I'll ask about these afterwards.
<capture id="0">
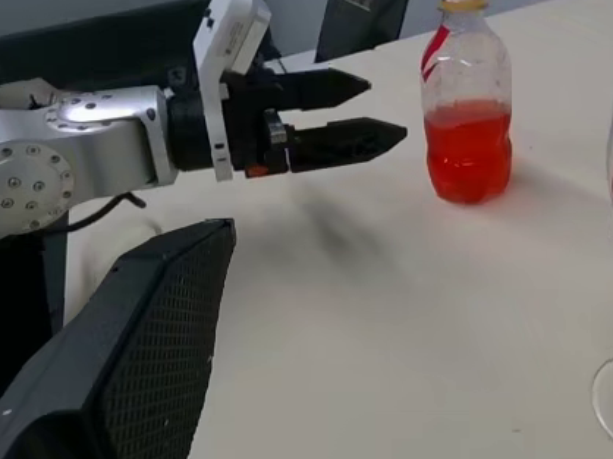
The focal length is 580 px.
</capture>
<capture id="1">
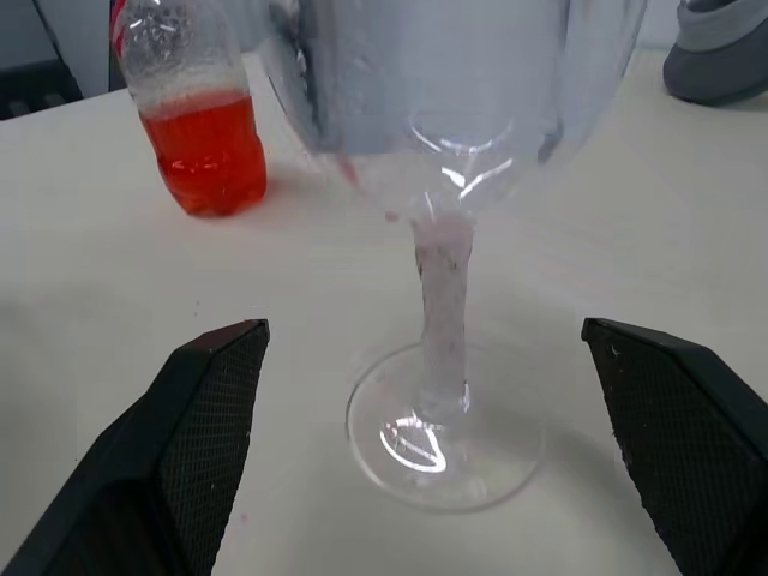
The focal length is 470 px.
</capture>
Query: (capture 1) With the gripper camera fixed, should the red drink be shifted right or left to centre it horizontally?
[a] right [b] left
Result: [a]
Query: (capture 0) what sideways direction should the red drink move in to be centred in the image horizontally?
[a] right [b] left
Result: [b]
